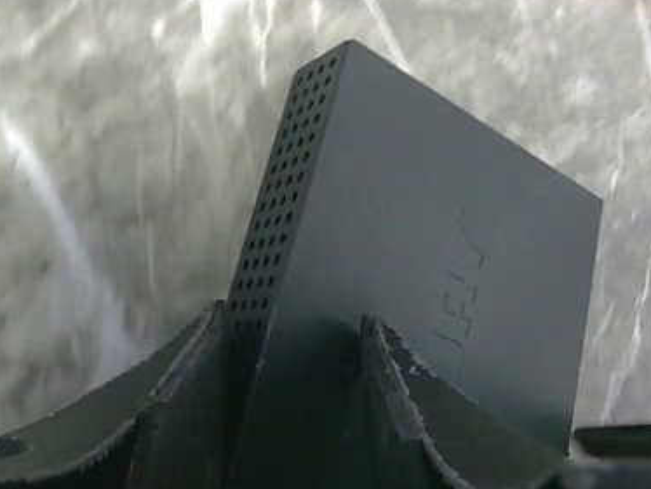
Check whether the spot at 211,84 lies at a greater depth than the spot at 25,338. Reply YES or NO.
YES

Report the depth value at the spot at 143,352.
5.9 inches

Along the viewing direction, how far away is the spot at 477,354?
6.8 inches

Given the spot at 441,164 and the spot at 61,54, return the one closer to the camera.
the spot at 61,54

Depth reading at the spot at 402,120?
6.6 inches

